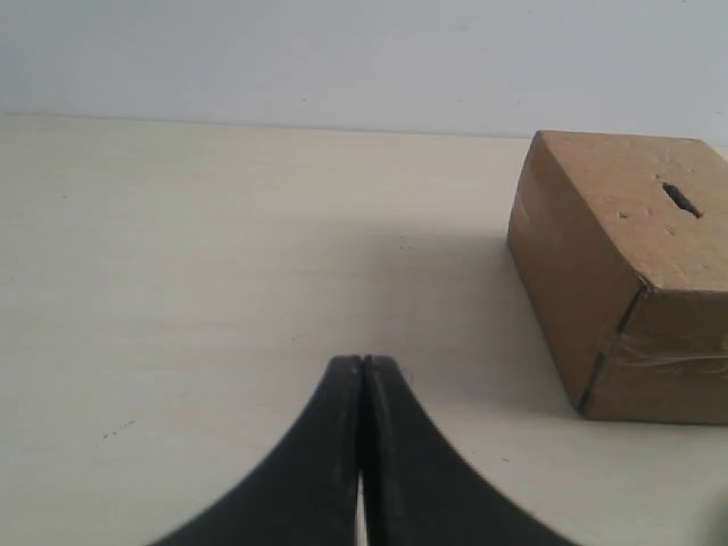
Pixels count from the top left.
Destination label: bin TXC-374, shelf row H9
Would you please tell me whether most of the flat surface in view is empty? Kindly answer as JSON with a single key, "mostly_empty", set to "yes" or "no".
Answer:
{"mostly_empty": "yes"}
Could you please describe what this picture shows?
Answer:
A brown cardboard box sits on the right side of a mostly empty, light-coloured surface, with a dark pointed gripper at the bottom and a pale wall behind.
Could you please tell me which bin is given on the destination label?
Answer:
TXC-374
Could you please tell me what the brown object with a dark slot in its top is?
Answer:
A cardboard box
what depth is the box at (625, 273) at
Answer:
roughly 26 cm
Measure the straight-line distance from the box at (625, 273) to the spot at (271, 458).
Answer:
roughly 23 cm
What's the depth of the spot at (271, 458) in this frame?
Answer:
roughly 8 cm
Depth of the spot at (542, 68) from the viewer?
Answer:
roughly 62 cm
